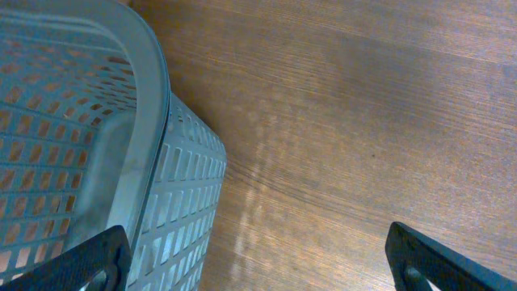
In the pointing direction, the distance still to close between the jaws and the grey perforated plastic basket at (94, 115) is 33 cm.
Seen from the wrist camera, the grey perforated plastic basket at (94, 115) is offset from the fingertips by 27 cm left.
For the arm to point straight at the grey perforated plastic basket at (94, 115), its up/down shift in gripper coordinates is 7 cm down.
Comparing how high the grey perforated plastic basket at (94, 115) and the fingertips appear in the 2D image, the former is higher.
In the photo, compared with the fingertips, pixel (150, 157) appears higher.
